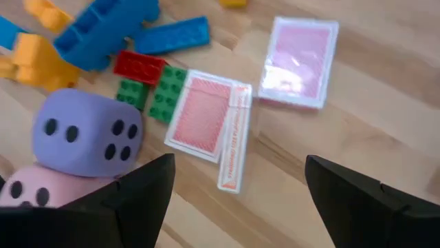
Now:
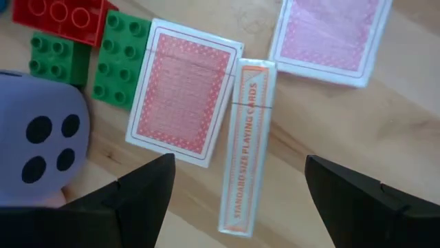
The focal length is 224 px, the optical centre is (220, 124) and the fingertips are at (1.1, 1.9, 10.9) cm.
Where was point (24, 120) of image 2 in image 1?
[111, 120]
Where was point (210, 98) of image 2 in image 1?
[220, 115]
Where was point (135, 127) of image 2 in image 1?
[171, 134]
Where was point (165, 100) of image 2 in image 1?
[192, 117]
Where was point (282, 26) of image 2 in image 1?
[266, 72]
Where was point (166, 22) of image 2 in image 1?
[197, 71]
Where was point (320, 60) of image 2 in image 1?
[291, 91]
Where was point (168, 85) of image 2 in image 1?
[195, 107]
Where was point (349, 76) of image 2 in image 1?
[310, 100]
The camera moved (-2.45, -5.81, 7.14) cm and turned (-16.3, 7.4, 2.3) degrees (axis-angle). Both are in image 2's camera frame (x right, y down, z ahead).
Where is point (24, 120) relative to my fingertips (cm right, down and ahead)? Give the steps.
In image 1: (111, 120)
Lens distortion: small
Corrected for the turn = (111, 120) rotated by (16.3, -7.4, -2.3) degrees = (65, 57)
Disparity in y = 57 - 120 = -63 px
Pixels from centre = 57 - 124 = -67 px
Depth = (focal length · move down - pixels from centre · move ahead) / disparity = (224 · (-5.81) - (-67) · 7.14) / (-63) = (-1301.44 - (-478.38)) / (-63) = -823.06 / (-63) = 13.1 cm
Right of the camera = (x - centre x) · depth / focal length = (24 - 220) · 13.1 / 224 = -11.5 cm
Down from the camera = (y - centre y) · depth / focal length = (120 - 124) · 13.1 / 224 = -0.2 cm
From the fingertips = (right, down, depth) - fingertips = (-11.5, -0.2, 13.1) - (1.1, 1.9, 10.9) = (-12.6, -2.1, 2.2) cm
Between the fingers? no
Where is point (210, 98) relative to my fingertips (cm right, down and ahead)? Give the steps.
In image 1: (220, 115)
Lens distortion: small
Corrected for the turn = (220, 115) rotated by (16.3, -7.4, -2.3) degrees = (188, 49)
Disparity in y = 49 - 98 = -49 px
Pixels from centre = 49 - 124 = -75 px
Depth = (focal length · move down - pixels from centre · move ahead) / disparity = (224 · (-5.81) - (-75) · 7.14) / (-49) = (-1301.44 - (-535.5)) / (-49) = -765.94 / (-49) = 15.6 cm
Right of the camera = (x - centre x) · depth / focal length = (210 - 220) · 15.6 / 224 = -0.7 cm
Down from the camera = (y - centre y) · depth / focal length = (98 - 124) · 15.6 / 224 = -1.8 cm
From the fingertips = (right, down, depth) - fingertips = (-0.7, -1.8, 15.6) - (1.1, 1.9, 10.9) = (-1.8, -3.7, 4.7) cm
Between the fingers? no
